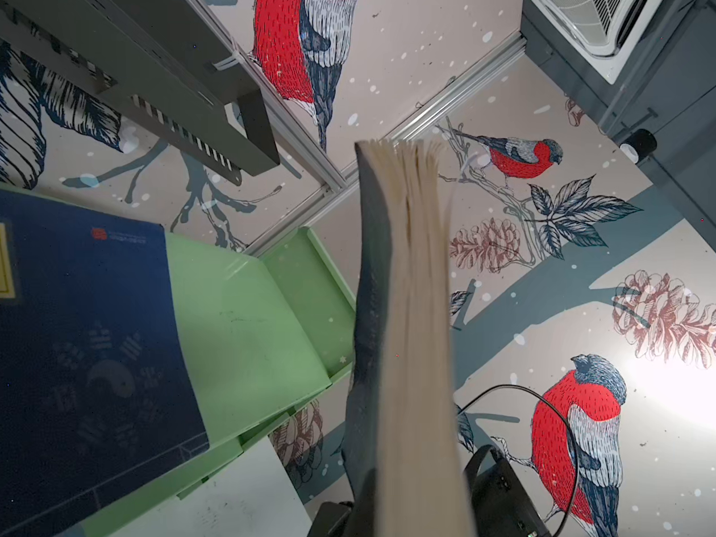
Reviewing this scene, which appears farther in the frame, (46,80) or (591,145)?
(591,145)

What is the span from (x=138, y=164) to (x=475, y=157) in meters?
0.64

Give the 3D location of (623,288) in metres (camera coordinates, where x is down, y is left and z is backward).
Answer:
(0.037, -0.527, -0.705)

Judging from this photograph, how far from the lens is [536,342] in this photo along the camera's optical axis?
746mm

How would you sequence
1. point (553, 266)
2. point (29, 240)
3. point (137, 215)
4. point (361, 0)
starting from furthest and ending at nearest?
point (553, 266), point (137, 215), point (361, 0), point (29, 240)

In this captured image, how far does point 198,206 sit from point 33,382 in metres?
0.63

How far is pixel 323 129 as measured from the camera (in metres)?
0.76

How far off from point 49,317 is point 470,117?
864 millimetres

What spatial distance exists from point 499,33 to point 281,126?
549mm

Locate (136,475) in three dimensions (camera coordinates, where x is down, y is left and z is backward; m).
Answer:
(0.087, 0.098, -0.187)

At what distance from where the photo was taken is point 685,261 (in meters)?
0.67

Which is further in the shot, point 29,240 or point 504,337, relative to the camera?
point 504,337

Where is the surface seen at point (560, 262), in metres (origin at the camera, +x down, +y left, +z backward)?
(-0.012, -0.420, -0.748)

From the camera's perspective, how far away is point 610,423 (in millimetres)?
692

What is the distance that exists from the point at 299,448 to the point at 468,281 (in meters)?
0.51

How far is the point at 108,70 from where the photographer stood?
30.9 centimetres

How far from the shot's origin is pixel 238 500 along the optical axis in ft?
2.19

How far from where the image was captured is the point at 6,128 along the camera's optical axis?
47.7cm

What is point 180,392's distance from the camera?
227 millimetres

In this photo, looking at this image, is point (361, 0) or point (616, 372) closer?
point (361, 0)

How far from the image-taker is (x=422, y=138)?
897 mm

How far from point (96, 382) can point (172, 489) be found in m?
0.29

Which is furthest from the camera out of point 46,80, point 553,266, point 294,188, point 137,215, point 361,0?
point 294,188
